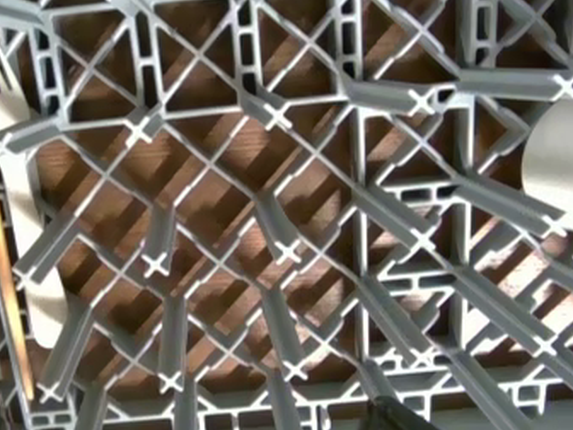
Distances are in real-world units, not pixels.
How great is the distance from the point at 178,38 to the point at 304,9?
0.214 ft

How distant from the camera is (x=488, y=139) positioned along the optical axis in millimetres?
317

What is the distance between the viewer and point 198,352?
330mm

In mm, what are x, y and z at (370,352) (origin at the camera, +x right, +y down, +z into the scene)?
(47, 80, 335)

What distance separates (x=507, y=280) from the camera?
0.351 meters

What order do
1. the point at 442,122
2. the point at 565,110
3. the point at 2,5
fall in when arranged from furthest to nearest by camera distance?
1. the point at 442,122
2. the point at 565,110
3. the point at 2,5

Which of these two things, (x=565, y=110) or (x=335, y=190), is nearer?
(x=565, y=110)

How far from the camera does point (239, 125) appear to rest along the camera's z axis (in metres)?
0.286

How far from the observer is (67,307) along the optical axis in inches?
11.33

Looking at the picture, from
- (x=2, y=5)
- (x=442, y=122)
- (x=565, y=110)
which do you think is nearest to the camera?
(x=2, y=5)

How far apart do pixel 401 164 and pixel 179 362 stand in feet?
0.518

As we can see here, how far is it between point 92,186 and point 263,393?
0.522 ft

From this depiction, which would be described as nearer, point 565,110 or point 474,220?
point 565,110

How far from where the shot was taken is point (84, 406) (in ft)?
0.971

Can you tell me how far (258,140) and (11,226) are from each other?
0.141m

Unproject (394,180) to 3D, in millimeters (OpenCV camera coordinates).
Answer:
(56, -19, 313)

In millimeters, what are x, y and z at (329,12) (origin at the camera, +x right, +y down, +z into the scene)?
(20, -98, 278)

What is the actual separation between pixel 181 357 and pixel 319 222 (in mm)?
116

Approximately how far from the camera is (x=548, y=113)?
0.294 metres

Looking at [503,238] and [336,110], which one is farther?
[503,238]

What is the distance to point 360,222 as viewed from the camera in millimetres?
311

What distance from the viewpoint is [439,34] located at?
29.8cm

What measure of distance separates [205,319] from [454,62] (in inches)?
7.64
